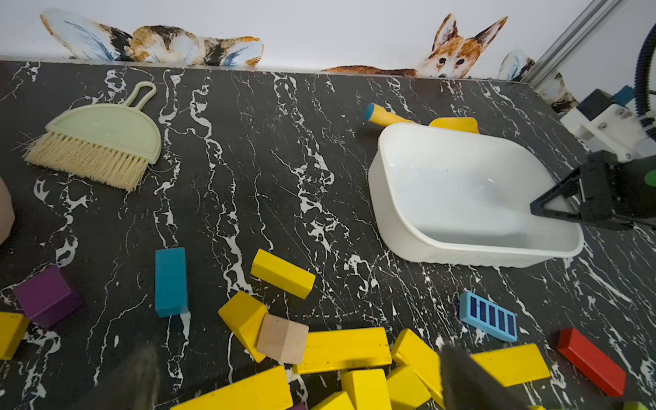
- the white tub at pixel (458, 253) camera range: 321 millimetres
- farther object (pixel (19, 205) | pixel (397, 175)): Pixel (397, 175)
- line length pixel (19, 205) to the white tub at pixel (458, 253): 436 millimetres
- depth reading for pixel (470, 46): 600 millimetres
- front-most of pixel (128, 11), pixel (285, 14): Pixel (128, 11)
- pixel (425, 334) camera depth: 318 millimetres
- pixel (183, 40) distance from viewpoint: 419 millimetres
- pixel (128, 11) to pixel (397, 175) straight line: 424 millimetres
